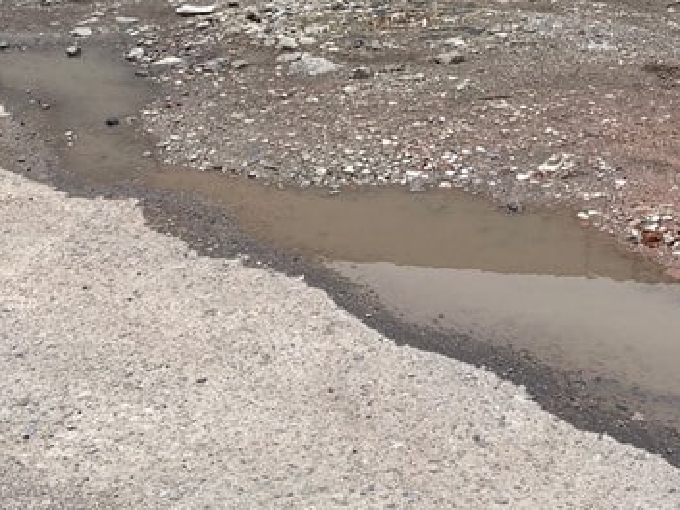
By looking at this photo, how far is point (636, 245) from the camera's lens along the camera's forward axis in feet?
13.4

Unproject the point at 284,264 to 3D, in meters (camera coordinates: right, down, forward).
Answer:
(-0.21, 0.03, 4.13)

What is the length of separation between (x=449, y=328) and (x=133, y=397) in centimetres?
105

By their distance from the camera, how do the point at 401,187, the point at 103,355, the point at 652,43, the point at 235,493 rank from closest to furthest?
1. the point at 235,493
2. the point at 103,355
3. the point at 401,187
4. the point at 652,43

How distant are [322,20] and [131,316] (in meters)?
3.33

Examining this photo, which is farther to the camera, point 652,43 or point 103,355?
point 652,43

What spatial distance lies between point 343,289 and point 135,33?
11.3 ft

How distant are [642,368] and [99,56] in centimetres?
410

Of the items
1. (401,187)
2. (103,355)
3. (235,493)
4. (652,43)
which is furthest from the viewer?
(652,43)

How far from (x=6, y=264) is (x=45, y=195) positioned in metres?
0.64

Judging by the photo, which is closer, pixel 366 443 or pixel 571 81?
pixel 366 443

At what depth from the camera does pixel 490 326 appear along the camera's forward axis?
3.73 metres

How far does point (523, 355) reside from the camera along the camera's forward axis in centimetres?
355

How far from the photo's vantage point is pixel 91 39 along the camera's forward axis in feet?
22.2

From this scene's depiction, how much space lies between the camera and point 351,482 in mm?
2997

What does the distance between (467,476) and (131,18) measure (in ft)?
16.2

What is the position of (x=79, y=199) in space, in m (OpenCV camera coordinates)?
(-1.09, -0.24, 4.71)

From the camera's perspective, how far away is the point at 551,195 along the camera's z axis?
4469mm

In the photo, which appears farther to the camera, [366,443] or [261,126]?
[261,126]

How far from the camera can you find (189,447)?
316 centimetres

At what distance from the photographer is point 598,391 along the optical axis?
3.36 meters

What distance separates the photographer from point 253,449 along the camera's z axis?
3137 mm

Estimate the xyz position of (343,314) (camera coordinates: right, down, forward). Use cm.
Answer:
(1, 20, 379)
